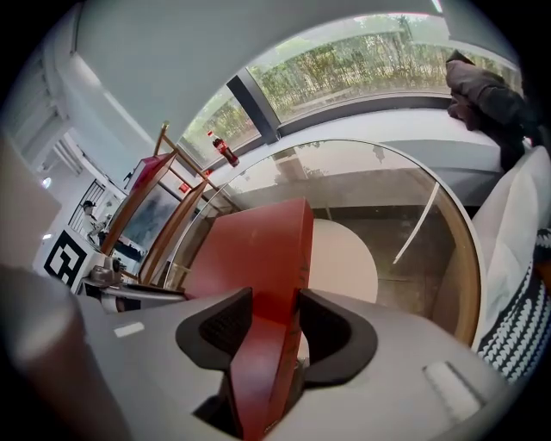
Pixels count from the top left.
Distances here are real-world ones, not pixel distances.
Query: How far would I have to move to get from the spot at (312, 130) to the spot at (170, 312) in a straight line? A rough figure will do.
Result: 677 mm
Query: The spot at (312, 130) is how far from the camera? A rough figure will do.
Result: 492 mm
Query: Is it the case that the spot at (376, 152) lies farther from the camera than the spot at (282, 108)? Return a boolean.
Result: False
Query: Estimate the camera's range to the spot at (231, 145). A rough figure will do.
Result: 854 mm
